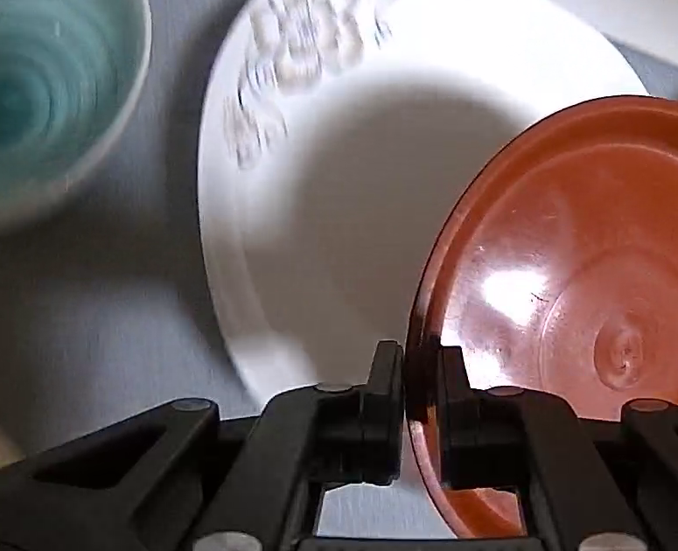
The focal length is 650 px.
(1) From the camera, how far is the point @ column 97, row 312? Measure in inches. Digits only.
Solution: 8.2
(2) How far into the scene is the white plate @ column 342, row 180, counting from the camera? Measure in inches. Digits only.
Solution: 9.5
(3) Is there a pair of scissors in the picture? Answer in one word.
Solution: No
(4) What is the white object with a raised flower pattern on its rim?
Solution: A white plate
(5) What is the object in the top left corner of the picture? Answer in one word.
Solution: Bowl
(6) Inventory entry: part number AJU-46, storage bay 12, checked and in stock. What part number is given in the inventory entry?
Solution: The part number is AJU-46.
